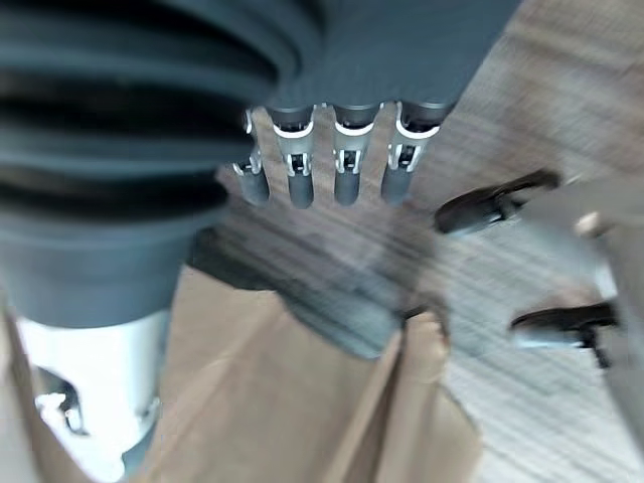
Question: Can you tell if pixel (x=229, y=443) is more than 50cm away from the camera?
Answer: no

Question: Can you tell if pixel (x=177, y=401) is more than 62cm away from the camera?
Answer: no

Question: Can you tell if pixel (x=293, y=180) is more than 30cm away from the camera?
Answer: no

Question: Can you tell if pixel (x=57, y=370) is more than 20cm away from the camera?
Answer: no

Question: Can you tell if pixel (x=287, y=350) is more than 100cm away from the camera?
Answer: no

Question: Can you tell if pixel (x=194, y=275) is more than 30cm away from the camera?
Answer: yes

